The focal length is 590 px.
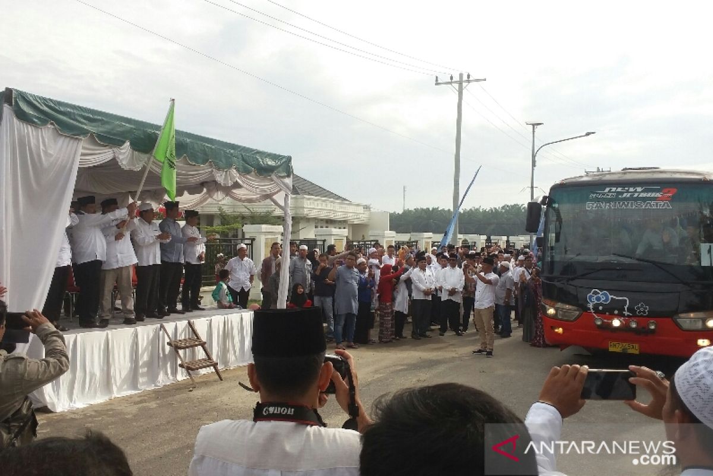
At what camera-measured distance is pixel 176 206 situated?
9.63 meters

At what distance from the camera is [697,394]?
1.50m

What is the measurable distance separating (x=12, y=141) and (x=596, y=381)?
6418 mm

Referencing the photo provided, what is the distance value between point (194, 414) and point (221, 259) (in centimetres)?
756

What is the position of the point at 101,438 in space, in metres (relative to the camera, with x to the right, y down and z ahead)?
(-0.63, 0.50, 1.46)

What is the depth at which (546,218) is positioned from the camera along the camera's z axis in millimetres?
9234

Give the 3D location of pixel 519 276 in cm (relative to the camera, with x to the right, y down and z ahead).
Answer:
(372, 89, 1354)

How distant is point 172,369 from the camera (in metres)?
8.66

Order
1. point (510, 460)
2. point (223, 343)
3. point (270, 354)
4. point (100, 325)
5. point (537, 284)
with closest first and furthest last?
point (510, 460), point (270, 354), point (100, 325), point (223, 343), point (537, 284)

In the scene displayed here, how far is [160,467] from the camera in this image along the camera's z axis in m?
5.27

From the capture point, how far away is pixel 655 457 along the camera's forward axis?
2014mm

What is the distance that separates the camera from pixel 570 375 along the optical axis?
1736 millimetres

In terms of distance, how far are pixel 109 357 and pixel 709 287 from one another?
25.6ft

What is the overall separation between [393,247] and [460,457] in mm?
16647

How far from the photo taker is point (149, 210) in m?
9.16

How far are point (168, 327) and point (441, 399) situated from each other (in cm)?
802

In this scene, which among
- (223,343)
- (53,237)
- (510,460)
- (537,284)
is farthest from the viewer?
(537,284)

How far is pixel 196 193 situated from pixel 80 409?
5.25 meters

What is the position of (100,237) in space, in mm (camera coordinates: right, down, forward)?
(-3580, -12, 8266)

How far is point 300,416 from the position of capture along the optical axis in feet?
6.57

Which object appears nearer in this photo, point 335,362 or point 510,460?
point 510,460

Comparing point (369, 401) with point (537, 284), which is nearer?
point (369, 401)

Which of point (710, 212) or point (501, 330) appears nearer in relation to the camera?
point (710, 212)
